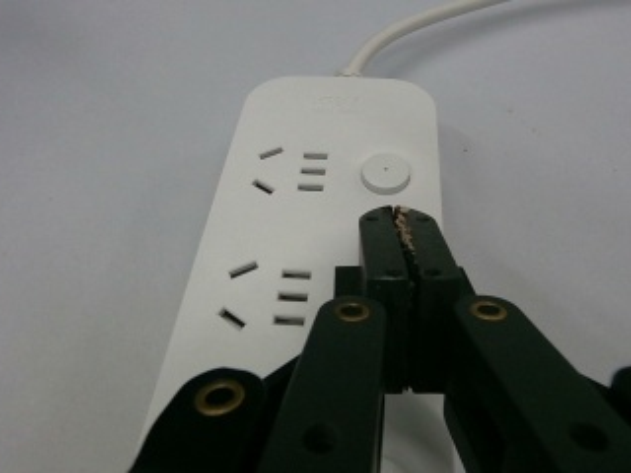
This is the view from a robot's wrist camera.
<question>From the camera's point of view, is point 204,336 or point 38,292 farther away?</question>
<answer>point 38,292</answer>
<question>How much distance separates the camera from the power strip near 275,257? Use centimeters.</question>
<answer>~11.4 cm</answer>
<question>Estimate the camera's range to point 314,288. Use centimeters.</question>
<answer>~10.7 cm</answer>
